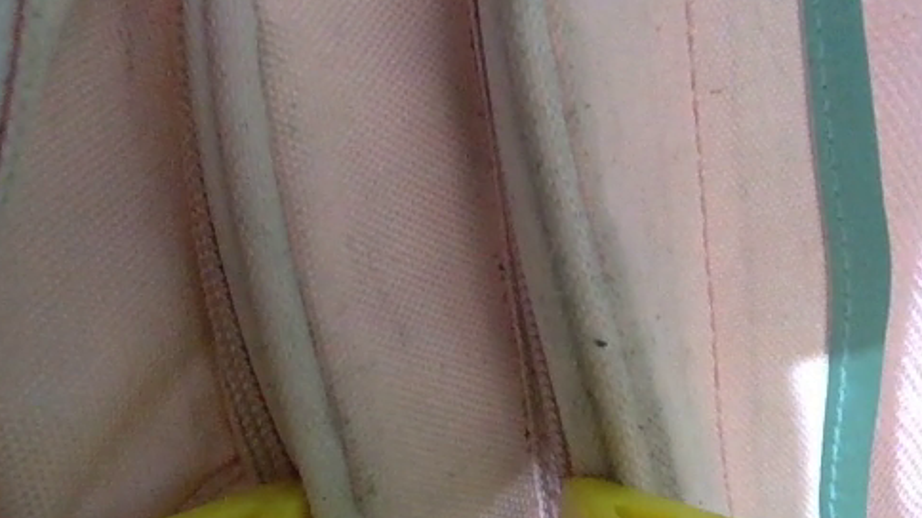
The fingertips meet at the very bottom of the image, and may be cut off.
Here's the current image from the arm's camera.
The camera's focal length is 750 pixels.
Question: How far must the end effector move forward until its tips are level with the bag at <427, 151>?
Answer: about 15 mm

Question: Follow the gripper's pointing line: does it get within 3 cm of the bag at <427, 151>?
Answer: no

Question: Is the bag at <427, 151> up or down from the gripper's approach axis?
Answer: up

